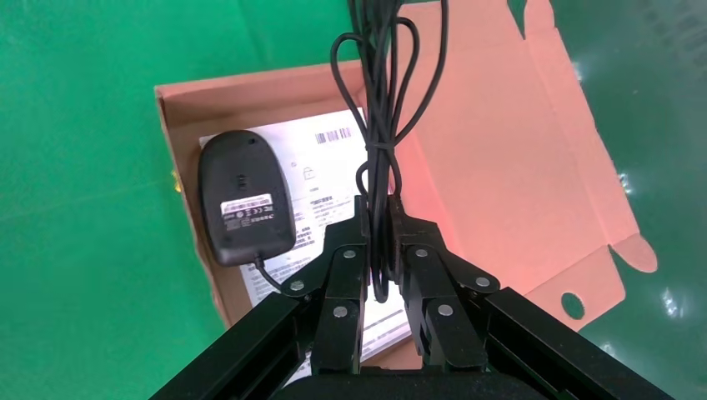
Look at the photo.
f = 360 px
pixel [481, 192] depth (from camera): 12.0 in
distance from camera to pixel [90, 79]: 10.0 in
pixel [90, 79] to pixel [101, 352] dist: 7.2 in
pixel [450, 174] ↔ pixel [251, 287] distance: 7.0 in
